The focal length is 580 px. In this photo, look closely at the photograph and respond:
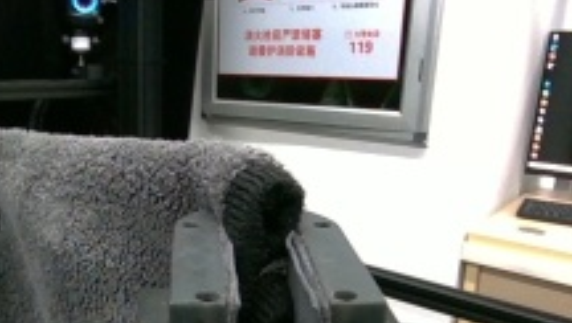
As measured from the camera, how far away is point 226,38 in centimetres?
150.2

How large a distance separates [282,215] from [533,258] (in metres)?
1.181

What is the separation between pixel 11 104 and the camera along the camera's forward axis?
48.49 inches

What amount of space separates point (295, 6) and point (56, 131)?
0.631 meters

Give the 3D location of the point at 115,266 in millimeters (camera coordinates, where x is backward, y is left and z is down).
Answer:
(-133, 41, 25)

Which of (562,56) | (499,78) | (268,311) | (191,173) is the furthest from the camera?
(562,56)

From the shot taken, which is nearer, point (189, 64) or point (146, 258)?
point (146, 258)

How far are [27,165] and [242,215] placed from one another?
8.7 centimetres

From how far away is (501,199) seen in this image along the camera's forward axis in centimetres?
144.5

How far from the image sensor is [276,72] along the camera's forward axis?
1.435 metres

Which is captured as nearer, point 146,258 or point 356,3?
point 146,258

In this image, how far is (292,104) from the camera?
4.640ft

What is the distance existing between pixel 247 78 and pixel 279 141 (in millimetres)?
181

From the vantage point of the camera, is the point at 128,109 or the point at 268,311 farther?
the point at 128,109

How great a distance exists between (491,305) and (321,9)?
0.743 metres

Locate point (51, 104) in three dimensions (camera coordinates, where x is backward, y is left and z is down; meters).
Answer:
(-1.302, 0.549, -0.135)

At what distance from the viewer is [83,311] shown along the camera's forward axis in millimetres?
141

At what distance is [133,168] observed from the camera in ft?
0.464

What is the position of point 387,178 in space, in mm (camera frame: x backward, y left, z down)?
(-1324, -220, 41)

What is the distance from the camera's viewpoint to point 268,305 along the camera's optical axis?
95mm

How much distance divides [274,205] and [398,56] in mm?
1200

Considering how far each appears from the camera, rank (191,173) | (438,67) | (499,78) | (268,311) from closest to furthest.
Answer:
(268,311)
(191,173)
(438,67)
(499,78)

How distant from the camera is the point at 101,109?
139.5 cm
